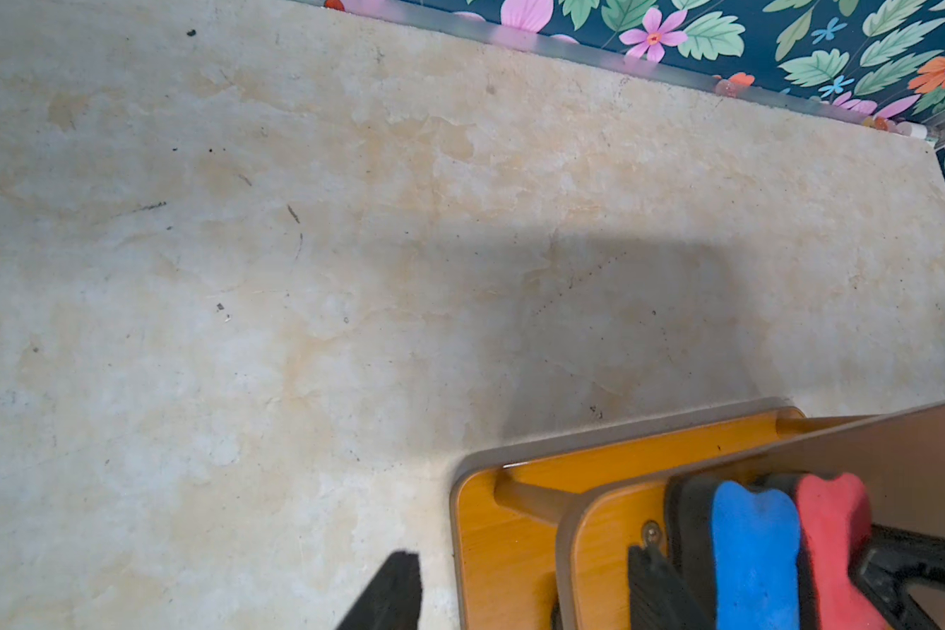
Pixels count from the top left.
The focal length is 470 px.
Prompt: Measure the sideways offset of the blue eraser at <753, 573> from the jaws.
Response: Right by 6.8 cm.

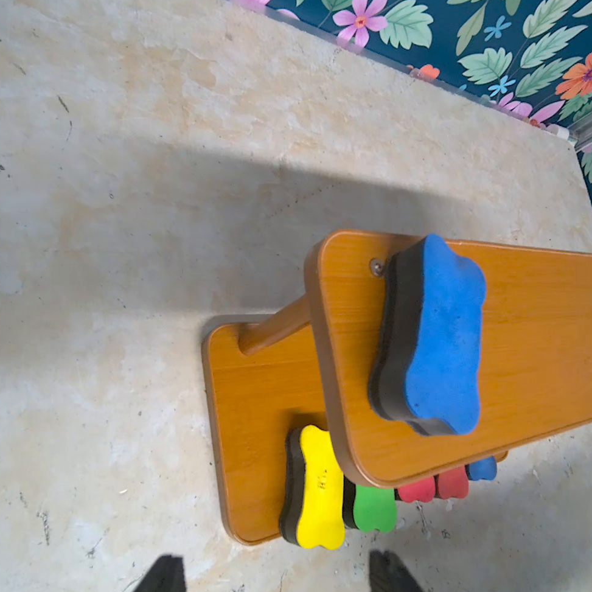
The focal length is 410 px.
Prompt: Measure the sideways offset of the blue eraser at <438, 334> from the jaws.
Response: Right by 5.8 cm.

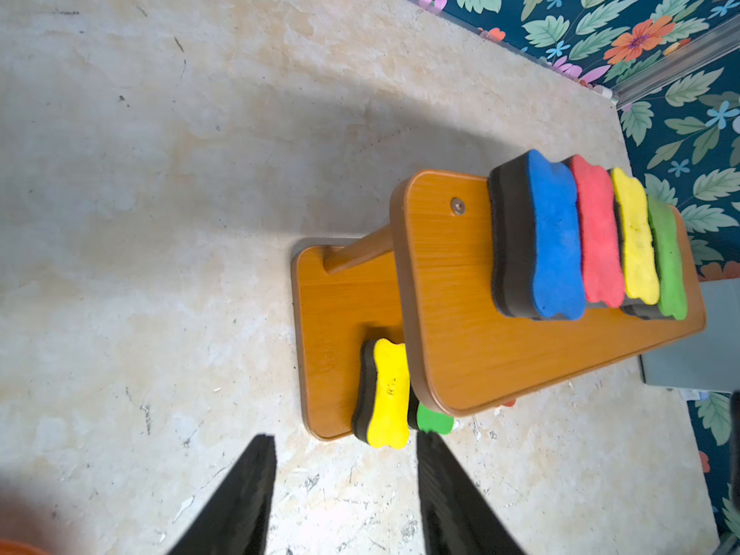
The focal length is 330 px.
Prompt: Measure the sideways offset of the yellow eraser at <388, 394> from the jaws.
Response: Right by 2.7 cm.

